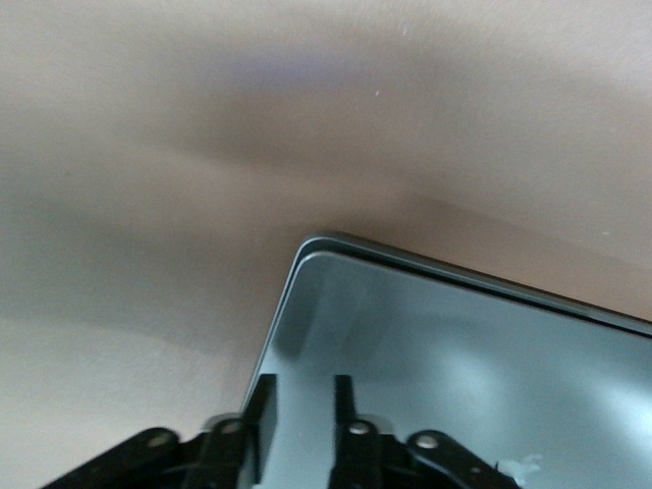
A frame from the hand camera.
Q1. Say the depth of the point at (332, 452). Roughly is fine.
A1. Approximately 9 in

Q2. From the camera's point of view, which is nearer: the point at (282, 54) or the lid at pixel (457, 358)?
A2. The point at (282, 54)

Q3. From this vantage point, how far off is the point at (589, 284)? Roughly is fine.
A3. Approximately 7 in

Q4. What is the distance between the camera and the point at (571, 18)? Roughly is fine.
A4. Approximately 5 in

